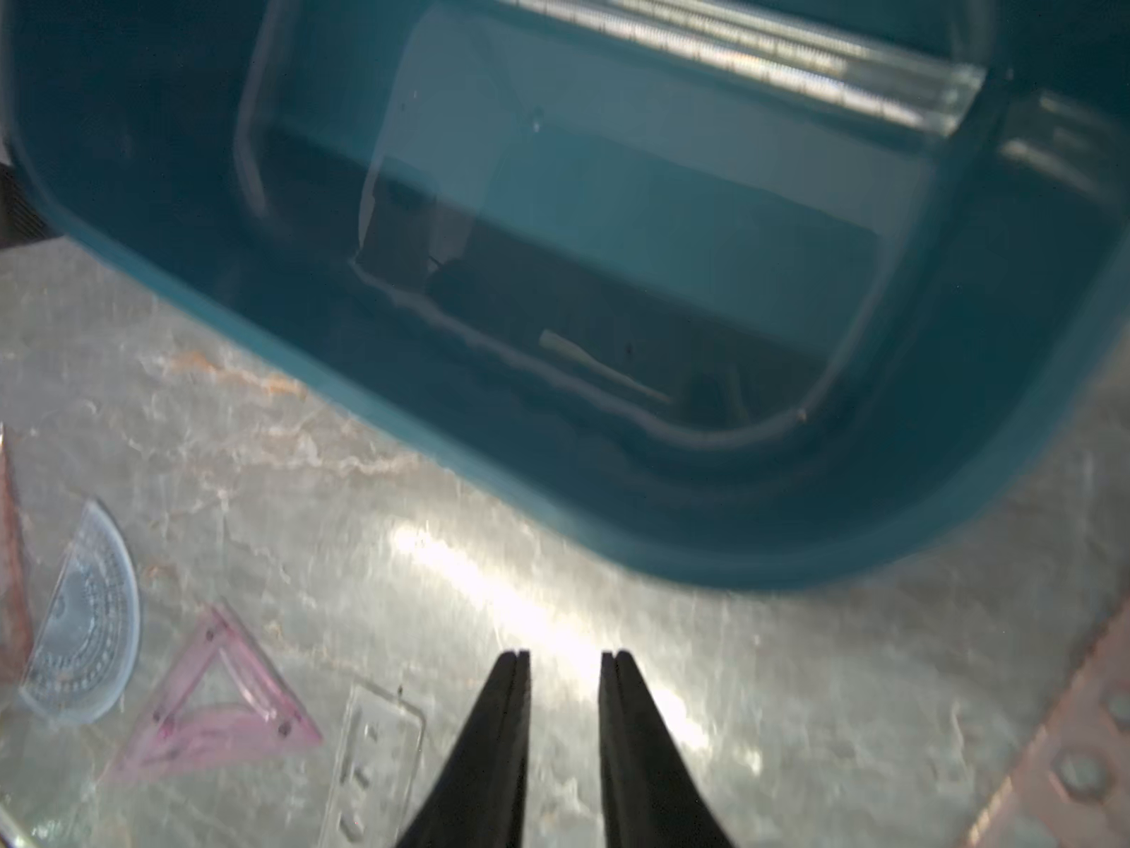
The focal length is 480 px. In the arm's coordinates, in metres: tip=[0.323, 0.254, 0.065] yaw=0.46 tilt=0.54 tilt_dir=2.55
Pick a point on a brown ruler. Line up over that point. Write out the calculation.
Brown ruler: at (1118, 746)
Spot straight below the gripper: (613, 583)
Gap right in the picture ≈ 0.127 m
Gap up in the picture ≈ -0.026 m
Picture right, in the arm's axes = (cos(yaw), sin(yaw)) = (cos(0.46), sin(0.46)) = (0.896, 0.444)
Picture up, in the arm's axes = (-sin(yaw), cos(yaw)) = (-0.444, 0.896)
Move = gap right × picture right + gap up × picture up = 0.127 × (0.896, 0.444) + (-0.026) × (-0.444, 0.896) = (0.125, 0.033) m
New position = tip + move = (0.323, 0.254) + (0.125, 0.033) = (0.448, 0.287) m
Distance to move = √(0.125² + 0.033²) = 0.129 m
Lined up before the move (within 0.02 m)? 0.129 ≥ 0.02, so no
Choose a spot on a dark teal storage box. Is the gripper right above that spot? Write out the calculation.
Dark teal storage box: at (727, 269)
Spot straight below the gripper: (613, 583)
Gap right in the picture ≈ 0.033 m
Gap up in the picture ≈ 0.090 m
Picture right, in the arm's axes = (cos(yaw), sin(yaw)) = (cos(0.46), sin(0.46)) = (0.896, 0.444)
Picture up, in the arm's axes = (-sin(yaw), cos(yaw)) = (-0.444, 0.896)
Move = gap right × picture right + gap up × picture up = 0.033 × (0.896, 0.444) + 0.090 × (-0.444, 0.896) = (-0.010, 0.095) m
New position = tip + move = (0.323, 0.254) + (-0.010, 0.095) = (0.313, 0.349) m
Distance to move = √((-0.010)² + 0.095²) = 0.096 m
Lined up (within 0.02 m)? 0.096 ≥ 0.02, so no
